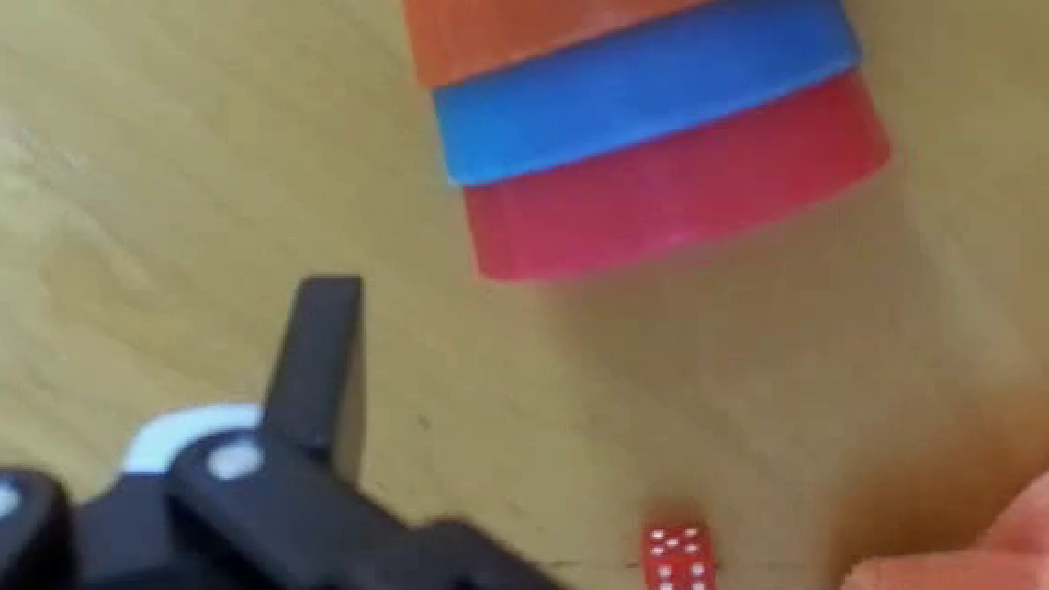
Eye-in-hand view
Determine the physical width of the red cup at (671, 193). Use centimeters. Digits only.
1.7

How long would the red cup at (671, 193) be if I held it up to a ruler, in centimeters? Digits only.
7.0

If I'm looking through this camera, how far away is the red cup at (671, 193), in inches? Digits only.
8.1

